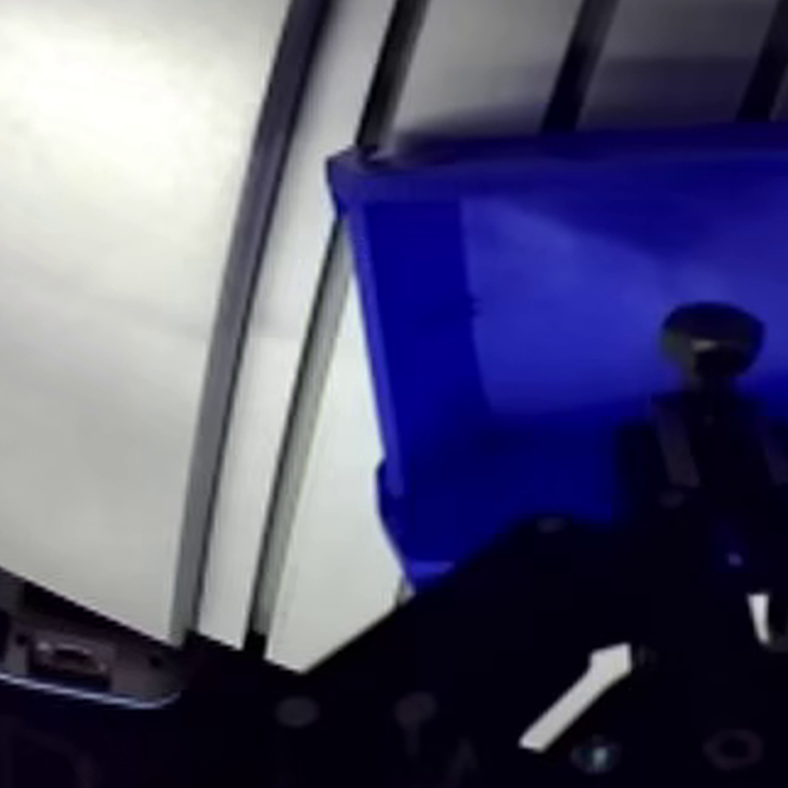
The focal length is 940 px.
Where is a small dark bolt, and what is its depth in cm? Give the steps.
Pixel: (713, 331)
Endpoints: (664, 345), (762, 345)
Apparent span = 762 - 664 = 98 px
True span ~ 1.8 cm
Depth = focal length * true span / apparent span = 940 * 1.8 / 98 = 17.3 cm
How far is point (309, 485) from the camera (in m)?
0.30
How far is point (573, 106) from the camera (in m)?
0.26
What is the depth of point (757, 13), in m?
0.24
